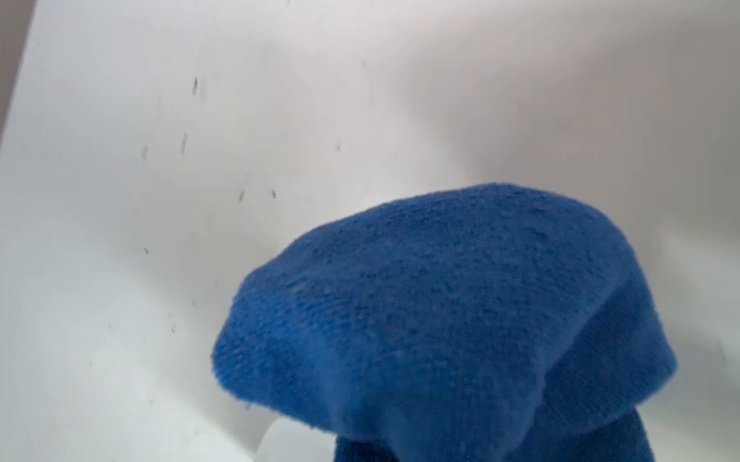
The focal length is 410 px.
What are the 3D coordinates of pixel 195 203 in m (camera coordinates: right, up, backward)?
(-0.110, 0.018, -0.288)

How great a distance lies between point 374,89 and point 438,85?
1.44 inches

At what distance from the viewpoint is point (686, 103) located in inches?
5.52

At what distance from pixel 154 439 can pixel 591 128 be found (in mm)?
317

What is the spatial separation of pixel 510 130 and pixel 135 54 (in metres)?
0.293

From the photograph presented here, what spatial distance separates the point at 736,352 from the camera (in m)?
0.132

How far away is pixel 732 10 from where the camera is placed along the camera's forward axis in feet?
0.434

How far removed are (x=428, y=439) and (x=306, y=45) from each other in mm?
225

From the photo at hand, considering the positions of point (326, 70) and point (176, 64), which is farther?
point (176, 64)

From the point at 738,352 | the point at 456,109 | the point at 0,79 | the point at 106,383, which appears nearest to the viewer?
the point at 738,352

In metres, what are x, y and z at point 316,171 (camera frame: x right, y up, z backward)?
(-0.028, 0.031, -0.235)

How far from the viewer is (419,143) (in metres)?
0.202

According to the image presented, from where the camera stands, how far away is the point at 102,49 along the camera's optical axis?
1.166 ft

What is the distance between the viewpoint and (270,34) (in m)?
0.259

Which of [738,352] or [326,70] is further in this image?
[326,70]

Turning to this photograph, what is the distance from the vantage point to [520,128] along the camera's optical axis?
0.175 m

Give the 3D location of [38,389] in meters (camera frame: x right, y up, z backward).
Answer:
(-0.256, -0.115, -0.378)

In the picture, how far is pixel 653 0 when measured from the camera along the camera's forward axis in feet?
0.481

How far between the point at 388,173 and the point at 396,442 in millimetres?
153

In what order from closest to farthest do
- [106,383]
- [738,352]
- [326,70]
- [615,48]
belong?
[738,352], [615,48], [326,70], [106,383]

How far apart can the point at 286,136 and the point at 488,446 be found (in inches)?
8.36

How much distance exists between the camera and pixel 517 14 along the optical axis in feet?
0.578

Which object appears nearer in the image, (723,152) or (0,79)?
(723,152)
